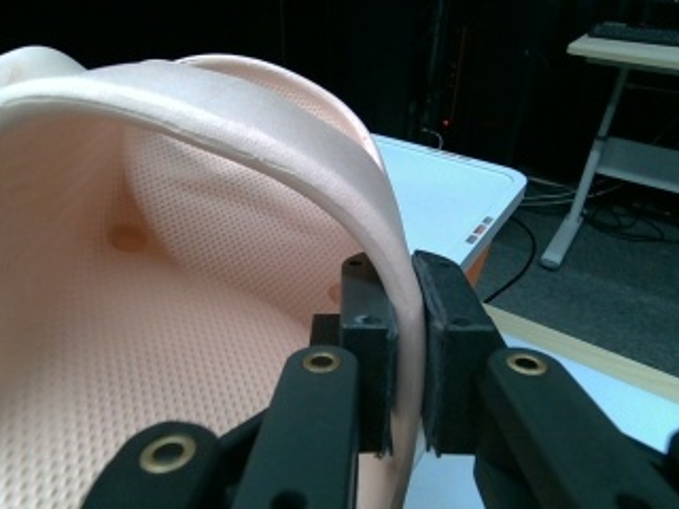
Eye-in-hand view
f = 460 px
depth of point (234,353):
6.2 inches.
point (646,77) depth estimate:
61.7 inches.
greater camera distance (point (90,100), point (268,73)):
Point (268,73).
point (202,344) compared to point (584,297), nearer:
Point (202,344).
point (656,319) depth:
57.3 inches.
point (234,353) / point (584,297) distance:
64.6 inches.
